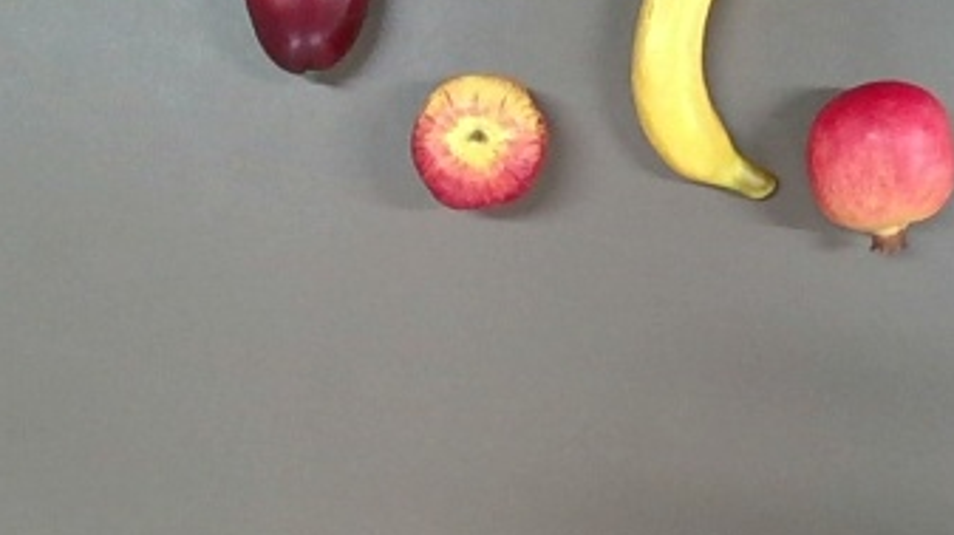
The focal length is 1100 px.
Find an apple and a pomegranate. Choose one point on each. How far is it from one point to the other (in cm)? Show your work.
Apple: at (479, 128), depth ≈ 55.5 cm
Pomegranate: at (884, 142), depth ≈ 54.1 cm
Difference in the image plane ≈ 20.1 cm
Depth difference = 55.5 - 54.1 = 1.4 cm
Total distance = √(difference in the image plane² + depth difference²) = √(20.1² + 1.4²) = 20.1 cm
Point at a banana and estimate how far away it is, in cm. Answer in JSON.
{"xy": [675, 108], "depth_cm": 57.5}
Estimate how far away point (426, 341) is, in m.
0.64
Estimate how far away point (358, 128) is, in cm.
62.1
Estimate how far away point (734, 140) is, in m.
0.61
